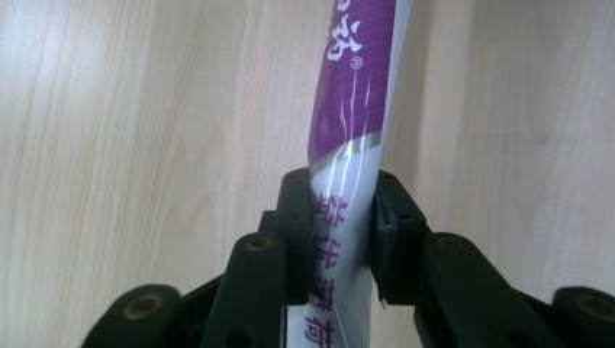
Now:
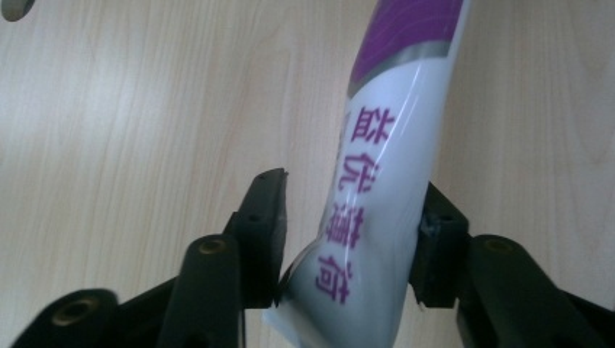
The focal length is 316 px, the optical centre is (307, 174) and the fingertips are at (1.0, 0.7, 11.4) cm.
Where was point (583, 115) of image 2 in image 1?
[535, 95]
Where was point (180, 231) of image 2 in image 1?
[123, 198]
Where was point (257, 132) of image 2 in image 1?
[209, 93]
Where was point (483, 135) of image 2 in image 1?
[441, 110]
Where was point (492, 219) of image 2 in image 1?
[443, 194]
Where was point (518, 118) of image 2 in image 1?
[475, 94]
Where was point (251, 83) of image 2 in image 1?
[203, 37]
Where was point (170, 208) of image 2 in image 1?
[111, 173]
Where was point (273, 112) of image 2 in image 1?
[227, 72]
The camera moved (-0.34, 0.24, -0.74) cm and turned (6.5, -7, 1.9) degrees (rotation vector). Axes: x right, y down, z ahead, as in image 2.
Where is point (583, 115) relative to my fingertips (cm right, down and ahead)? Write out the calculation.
Same point in image 1: (535, 95)
Lens distortion: small
Without the rotation = (535, 95) rotated by (-6.5, 7, -1.9) degrees = (590, 117)
Parallax in x = 590 - 583 = 7 px, too small to triangulate
Depth by eye ~ 15.0 cm
Right of the camera ~ 13.3 cm
Down from the camera ~ -2.8 cm
From the fingertips = (right, down, depth) - fingertips = (13.3, -2.8, 15.0) - (1.0, 0.7, 11.4) = (12.3, -3.5, 3.6) cm
Would the fingertips close on that exact spot? no
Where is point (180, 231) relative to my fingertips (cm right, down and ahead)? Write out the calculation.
Same point in image 1: (123, 198)
Lens distortion: small
Without the rotation = (123, 198) rotated by (-6.5, 7, -1.9) degrees = (171, 237)
Parallax in x = 171 - 180 = -9 px, too small to triangulate
Depth by eye ~ 20.9 cm
Right of the camera = (x - centre x) * depth / focal length = (180 - 307) * 20.9 / 316 = -8.4 cm
Down from the camera = (y - centre y) * depth / focal length = (231 - 174) * 20.9 / 316 = 3.8 cm
From the fingertips = (right, down, depth) - fingertips = (-8.4, 3.8, 20.9) - (1.0, 0.7, 11.4) = (-9.4, 3.1, 9.5) cm
Would the fingertips close on that exact spot? no
